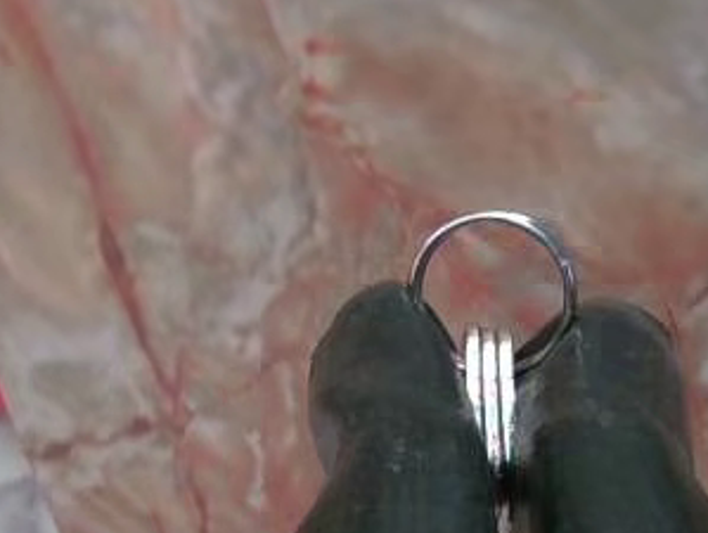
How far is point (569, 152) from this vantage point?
45.7cm

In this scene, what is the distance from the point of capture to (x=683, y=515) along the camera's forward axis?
0.209 feet

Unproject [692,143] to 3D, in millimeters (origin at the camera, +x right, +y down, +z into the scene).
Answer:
(157, -57, 434)

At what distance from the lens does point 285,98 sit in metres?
0.497

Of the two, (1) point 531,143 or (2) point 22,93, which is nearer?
(1) point 531,143

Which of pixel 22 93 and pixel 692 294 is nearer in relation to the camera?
pixel 692 294

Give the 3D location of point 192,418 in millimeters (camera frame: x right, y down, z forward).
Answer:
(-105, 101, 646)

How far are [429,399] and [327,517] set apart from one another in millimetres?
16

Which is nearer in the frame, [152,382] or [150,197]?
[150,197]

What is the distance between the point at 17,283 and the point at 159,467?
0.161 m

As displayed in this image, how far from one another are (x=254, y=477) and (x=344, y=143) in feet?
0.880

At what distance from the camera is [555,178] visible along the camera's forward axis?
467mm

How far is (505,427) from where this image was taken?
0.293 ft

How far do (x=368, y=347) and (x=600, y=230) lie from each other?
0.404m

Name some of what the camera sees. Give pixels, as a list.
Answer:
- silver key ring (496, 266)

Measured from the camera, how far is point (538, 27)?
433 millimetres

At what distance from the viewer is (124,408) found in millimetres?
666

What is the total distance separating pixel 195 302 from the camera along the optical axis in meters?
0.592
